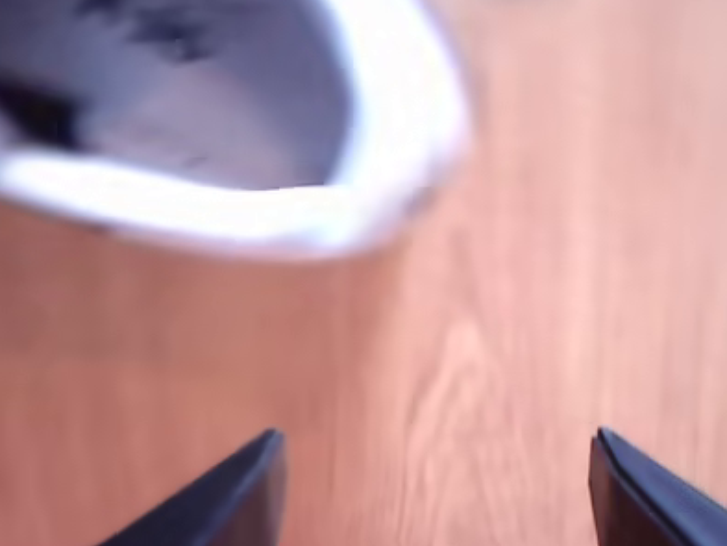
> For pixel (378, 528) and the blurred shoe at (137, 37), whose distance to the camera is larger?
Pixel (378, 528).
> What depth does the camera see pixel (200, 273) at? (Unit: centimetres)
25.4 centimetres.
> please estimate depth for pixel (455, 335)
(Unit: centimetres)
25.5 centimetres.
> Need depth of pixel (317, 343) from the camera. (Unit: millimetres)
257 millimetres.
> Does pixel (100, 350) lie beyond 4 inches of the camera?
Yes.
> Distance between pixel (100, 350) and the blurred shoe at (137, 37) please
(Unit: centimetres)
10.0 centimetres.
